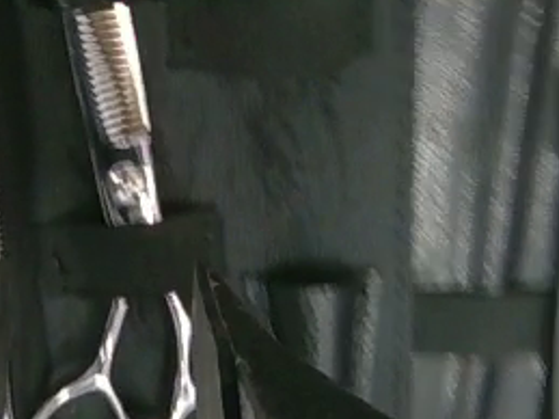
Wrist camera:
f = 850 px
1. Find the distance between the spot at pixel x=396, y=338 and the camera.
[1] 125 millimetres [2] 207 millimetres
2
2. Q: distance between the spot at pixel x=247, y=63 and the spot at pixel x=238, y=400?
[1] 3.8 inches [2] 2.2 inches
1
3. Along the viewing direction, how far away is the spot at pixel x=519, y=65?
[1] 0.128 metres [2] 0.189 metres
2
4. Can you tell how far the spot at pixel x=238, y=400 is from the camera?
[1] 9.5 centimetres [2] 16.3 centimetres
1
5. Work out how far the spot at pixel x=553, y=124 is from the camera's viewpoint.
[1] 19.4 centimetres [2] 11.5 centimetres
1
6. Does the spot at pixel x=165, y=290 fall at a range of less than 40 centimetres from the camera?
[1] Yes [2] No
1
